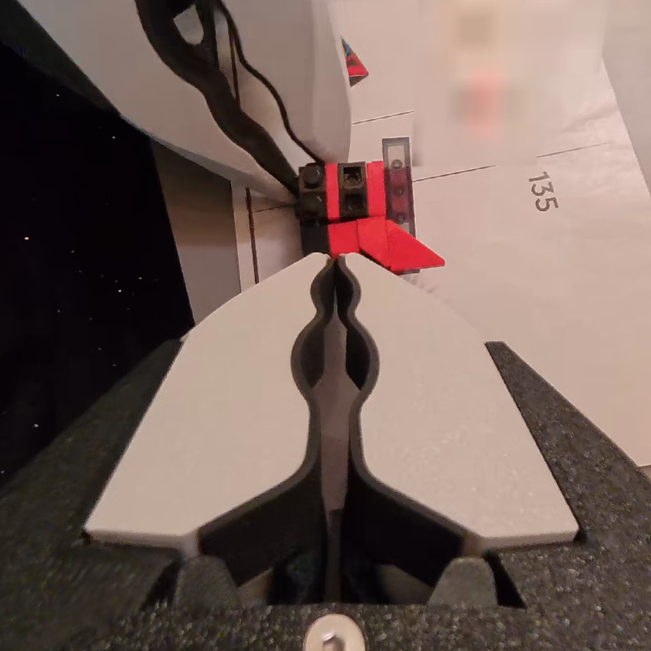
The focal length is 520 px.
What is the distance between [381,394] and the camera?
0.085 meters

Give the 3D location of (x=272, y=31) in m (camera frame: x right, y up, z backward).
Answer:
(-0.013, 0.072, -0.122)

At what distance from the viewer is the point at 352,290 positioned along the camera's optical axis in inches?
4.48

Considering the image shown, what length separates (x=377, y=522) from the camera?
7.3 cm

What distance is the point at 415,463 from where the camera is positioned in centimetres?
7.5

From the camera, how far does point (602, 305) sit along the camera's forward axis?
14.4cm

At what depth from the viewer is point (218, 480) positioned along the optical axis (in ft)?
0.239

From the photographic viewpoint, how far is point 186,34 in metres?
0.178

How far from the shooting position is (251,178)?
0.493 feet

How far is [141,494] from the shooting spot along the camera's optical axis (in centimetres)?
7.1

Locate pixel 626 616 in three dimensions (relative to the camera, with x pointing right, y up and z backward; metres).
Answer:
(0.033, -0.032, -0.058)
